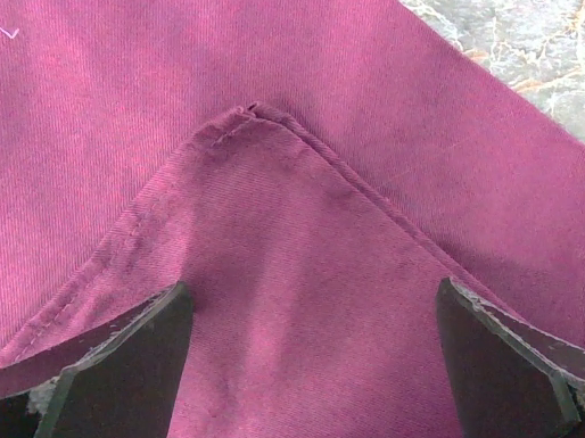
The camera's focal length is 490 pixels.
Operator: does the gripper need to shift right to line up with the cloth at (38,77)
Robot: Nope
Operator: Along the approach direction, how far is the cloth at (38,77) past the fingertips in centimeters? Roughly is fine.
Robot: About 3 centimetres
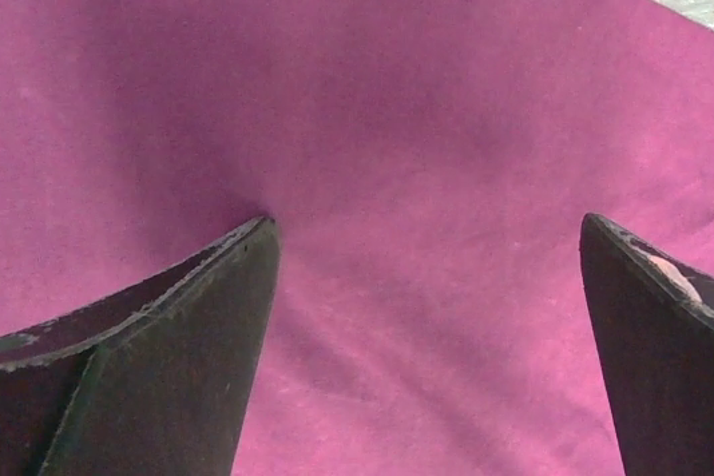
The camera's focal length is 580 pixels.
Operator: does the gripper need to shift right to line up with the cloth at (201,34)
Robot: Nope
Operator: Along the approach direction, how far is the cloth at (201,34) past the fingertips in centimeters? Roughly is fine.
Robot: About 3 centimetres
